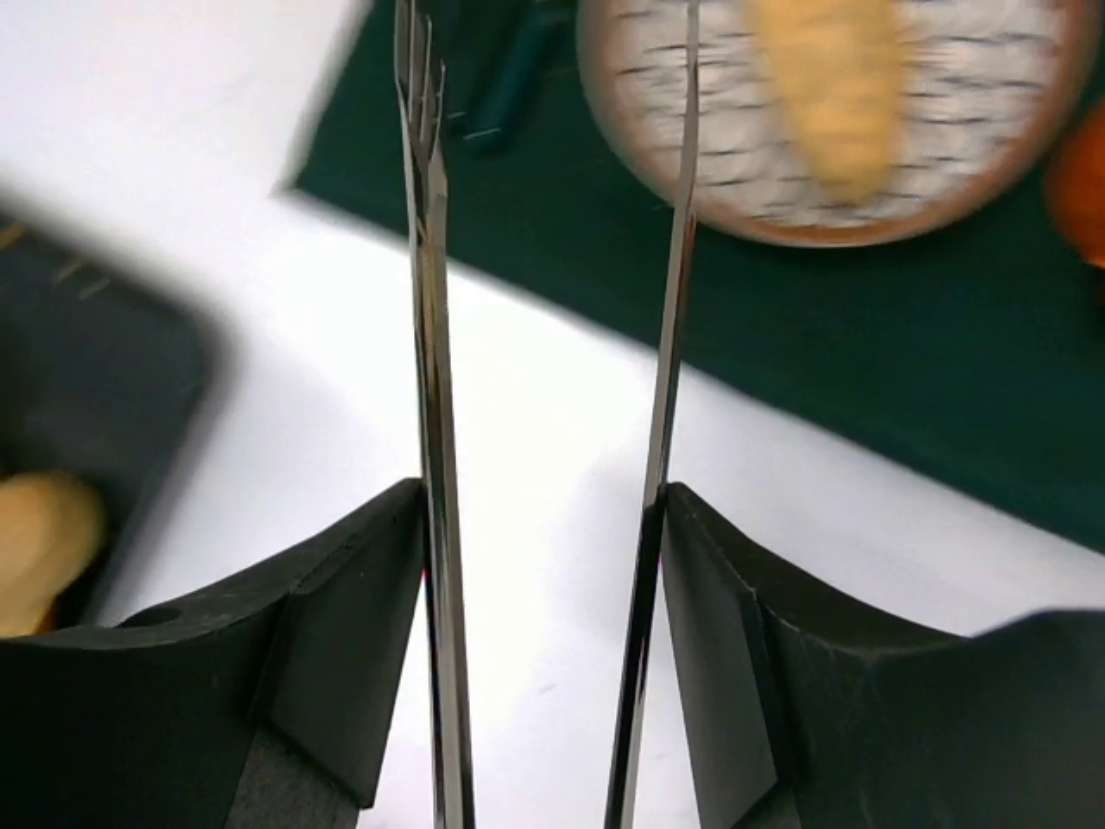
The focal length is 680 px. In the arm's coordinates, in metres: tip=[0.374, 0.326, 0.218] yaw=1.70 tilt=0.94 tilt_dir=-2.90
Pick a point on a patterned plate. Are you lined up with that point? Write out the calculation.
Patterned plate: at (995, 68)
Spot straight below the gripper: (619, 469)
Error right in the picture: about 0.171 m
Error up in the picture: about 0.181 m
Picture right, in the arm's axes = (cos(yaw), sin(yaw)) = (cos(1.70), sin(1.70)) = (-0.129, 0.992)
Picture up, in the arm's axes = (-sin(yaw), cos(yaw)) = (-0.992, -0.129)
Move = error right * picture right + error up * picture up = 0.171 * (-0.129, 0.992) + 0.181 * (-0.992, -0.129) = (-0.202, 0.146) m
New position = tip + move = (0.374, 0.326) + (-0.202, 0.146) = (0.172, 0.472) m
Distance to move = sqrt((-0.202)^2 + 0.146^2) = 0.249 m
Lined up (within 0.02 m)? 0.249 >= 0.02, so no
